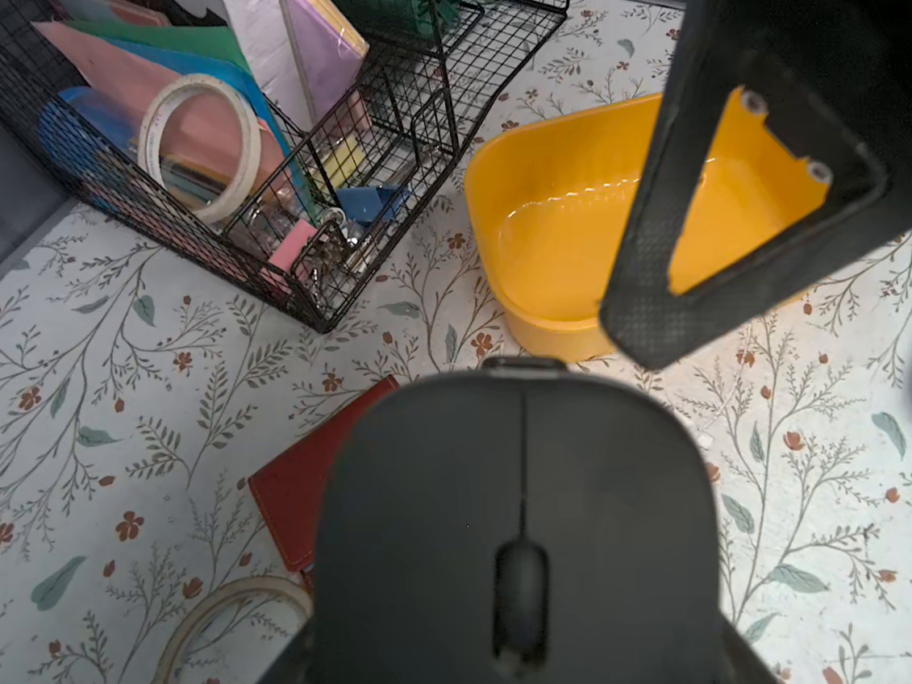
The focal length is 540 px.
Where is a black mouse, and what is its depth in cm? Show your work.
Location: (519, 631)
Edges: (317, 585), (717, 586)
Apparent span = sqrt((717 - 317)**2 + (586 - 585)**2) = 400 px
Real span ~ 5.2 cm
Distance = focal length * real span / apparent span = 540 * 5.2 / 400 = 7.0 cm
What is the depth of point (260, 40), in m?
0.343
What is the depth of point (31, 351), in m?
0.400
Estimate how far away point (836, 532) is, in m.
0.304
